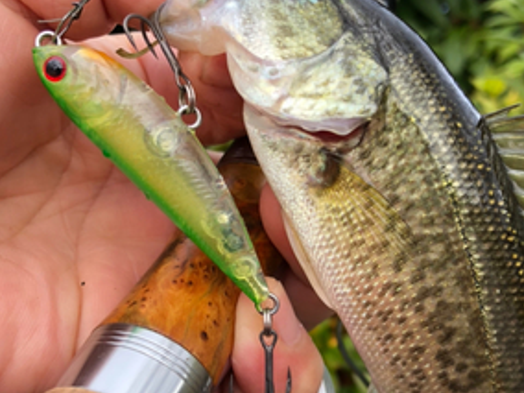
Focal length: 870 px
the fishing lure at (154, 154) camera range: 14 centimeters
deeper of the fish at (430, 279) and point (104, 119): The fish at (430, 279)
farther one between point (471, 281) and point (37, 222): Point (37, 222)
